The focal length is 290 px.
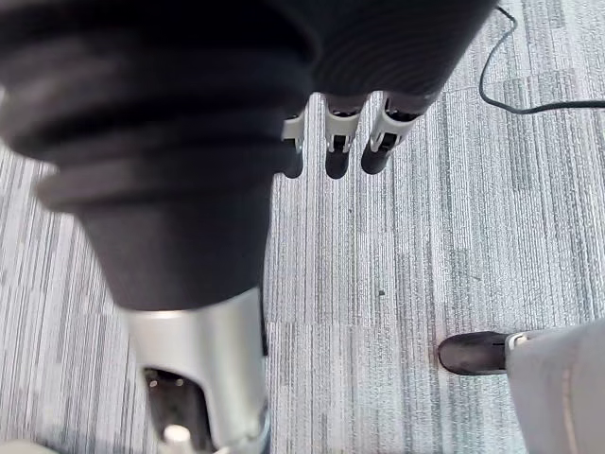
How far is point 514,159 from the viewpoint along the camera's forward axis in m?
0.514

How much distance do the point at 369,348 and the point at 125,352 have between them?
73.1 cm

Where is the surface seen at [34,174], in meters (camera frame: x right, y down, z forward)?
(-1.269, -0.309, 1.372)

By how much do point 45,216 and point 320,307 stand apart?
4.613ft

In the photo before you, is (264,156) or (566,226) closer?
(264,156)

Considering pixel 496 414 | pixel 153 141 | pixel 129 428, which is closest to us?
pixel 153 141

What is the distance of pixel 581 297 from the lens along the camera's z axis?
0.441m

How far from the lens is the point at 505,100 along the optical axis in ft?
1.761

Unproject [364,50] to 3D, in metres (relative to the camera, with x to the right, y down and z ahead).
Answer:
(0.015, -0.040, 0.061)

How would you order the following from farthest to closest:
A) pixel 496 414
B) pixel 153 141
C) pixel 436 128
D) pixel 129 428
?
pixel 129 428 → pixel 436 128 → pixel 496 414 → pixel 153 141

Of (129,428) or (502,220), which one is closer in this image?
(502,220)

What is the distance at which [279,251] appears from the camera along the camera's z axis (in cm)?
68.0

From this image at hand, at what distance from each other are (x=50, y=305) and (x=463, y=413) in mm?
1433

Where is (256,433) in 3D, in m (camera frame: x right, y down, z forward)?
(-0.009, 0.047, 0.069)

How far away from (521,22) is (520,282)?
51.1cm

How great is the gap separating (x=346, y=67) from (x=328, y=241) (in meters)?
0.569

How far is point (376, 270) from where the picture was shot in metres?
0.575

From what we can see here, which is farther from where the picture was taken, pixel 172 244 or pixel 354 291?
pixel 354 291

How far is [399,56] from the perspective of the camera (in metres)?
0.064

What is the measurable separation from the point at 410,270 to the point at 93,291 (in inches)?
41.52

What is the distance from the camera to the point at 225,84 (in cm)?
4.4

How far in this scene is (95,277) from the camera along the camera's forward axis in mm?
1018

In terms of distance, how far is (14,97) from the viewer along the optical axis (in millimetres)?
41
